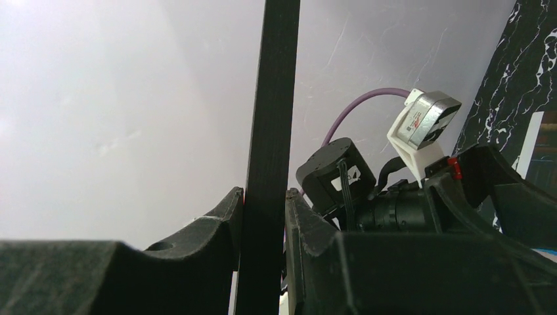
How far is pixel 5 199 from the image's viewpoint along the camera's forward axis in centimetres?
57.0

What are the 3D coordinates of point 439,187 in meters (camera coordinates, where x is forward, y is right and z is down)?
(0.189, 0.107, 0.018)

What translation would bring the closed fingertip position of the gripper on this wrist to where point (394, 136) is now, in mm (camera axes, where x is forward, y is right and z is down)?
(94, 107, -38)

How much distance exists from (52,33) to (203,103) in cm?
29.7

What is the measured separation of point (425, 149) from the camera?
0.799 feet

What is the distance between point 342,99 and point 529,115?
0.322 meters

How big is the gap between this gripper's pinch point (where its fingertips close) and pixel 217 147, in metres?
0.464

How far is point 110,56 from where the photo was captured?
538mm

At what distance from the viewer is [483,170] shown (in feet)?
0.872

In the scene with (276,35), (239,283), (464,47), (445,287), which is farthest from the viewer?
(464,47)

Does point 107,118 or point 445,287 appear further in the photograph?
point 107,118

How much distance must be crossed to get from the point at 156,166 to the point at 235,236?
0.536 m

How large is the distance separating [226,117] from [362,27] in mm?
331

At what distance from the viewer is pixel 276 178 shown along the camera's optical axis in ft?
0.465

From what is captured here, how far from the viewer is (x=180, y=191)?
60.6 centimetres

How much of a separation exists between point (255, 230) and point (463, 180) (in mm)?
202

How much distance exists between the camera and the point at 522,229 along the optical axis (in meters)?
0.252

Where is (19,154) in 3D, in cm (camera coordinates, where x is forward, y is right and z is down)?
(55.7, -51.4, -1.2)

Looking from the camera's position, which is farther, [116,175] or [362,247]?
[116,175]

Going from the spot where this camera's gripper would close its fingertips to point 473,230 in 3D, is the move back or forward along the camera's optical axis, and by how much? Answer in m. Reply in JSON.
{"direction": "forward", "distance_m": 0.034}

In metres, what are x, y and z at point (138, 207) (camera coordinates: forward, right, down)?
(0.604, -0.299, 0.101)

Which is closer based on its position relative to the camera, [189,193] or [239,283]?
[239,283]

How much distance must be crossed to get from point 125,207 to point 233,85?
1.125 feet

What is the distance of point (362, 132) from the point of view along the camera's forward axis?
61.6 cm

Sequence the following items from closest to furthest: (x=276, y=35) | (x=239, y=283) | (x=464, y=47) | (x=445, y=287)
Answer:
(x=445, y=287), (x=239, y=283), (x=276, y=35), (x=464, y=47)

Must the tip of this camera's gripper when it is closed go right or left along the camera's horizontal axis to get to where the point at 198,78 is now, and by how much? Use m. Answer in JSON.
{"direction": "left", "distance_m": 0.152}

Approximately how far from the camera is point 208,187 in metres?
0.611
